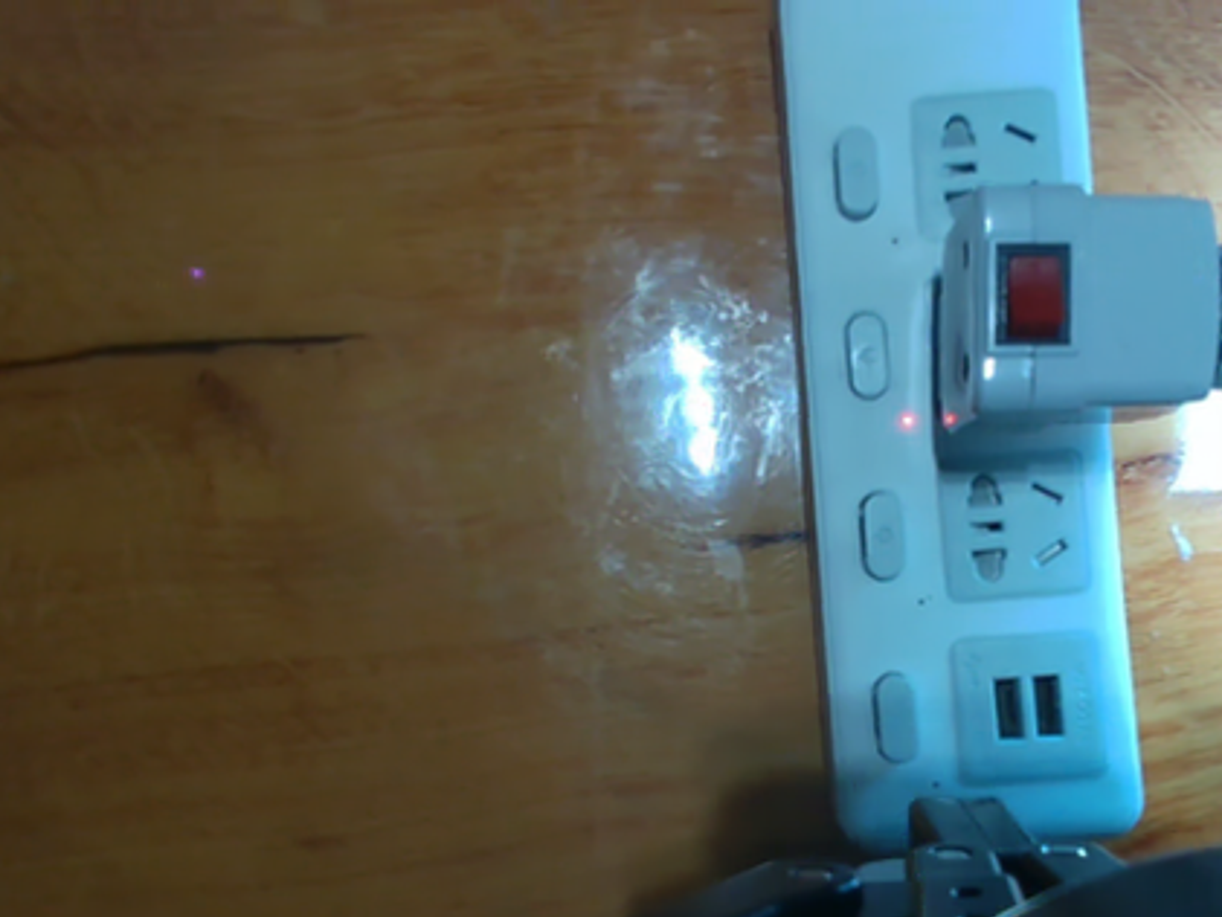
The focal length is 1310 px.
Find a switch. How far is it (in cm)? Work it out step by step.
Position in the image: (869, 358)
Endpoints: (867, 314), (867, 399)
Size in the image = 399 - 314 = 85 px
Real size ≈ 2.0 cm
Depth = focal length × real size / size in the image = 1310 × 2.0 / 85 = 30.8 cm
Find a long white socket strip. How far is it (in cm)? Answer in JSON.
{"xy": [933, 654], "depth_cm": 30.3}
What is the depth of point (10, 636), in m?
0.336
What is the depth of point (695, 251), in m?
0.338
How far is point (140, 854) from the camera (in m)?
0.334
